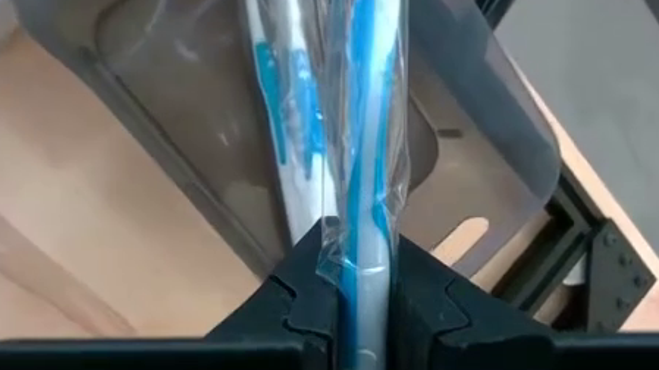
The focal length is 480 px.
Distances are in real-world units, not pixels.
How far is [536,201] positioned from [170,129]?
0.181m

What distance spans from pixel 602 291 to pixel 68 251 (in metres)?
0.309

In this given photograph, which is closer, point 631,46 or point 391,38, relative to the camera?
point 391,38

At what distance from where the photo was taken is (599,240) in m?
0.301

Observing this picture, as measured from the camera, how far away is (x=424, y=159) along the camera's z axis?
27.9 cm

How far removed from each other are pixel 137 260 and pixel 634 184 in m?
1.650

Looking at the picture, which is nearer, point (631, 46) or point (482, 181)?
point (482, 181)

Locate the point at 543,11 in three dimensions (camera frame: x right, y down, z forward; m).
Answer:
(0.605, -0.493, 1.341)

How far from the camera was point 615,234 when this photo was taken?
0.999ft

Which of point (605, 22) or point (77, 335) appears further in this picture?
point (605, 22)

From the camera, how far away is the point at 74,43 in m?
0.217

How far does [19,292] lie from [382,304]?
0.699 feet

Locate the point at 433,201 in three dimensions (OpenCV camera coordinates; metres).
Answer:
(0.061, 0.009, 0.284)

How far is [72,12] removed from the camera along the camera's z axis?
0.703 ft

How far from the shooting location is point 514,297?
29.4cm

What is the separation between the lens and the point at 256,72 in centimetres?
24.3

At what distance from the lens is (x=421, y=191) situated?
28.1 cm
